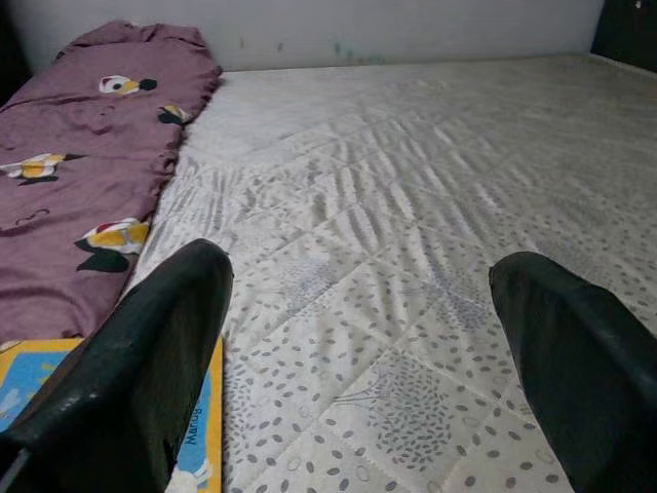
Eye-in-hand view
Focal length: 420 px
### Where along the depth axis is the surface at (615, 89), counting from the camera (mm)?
~1046 mm

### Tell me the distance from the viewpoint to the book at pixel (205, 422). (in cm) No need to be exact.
~32 cm

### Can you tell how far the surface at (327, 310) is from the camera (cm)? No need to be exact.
~42 cm

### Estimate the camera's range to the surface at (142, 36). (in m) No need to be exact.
~1.21 m

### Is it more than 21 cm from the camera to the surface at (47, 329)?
Yes

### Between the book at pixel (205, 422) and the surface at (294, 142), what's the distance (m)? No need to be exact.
~0.59 m

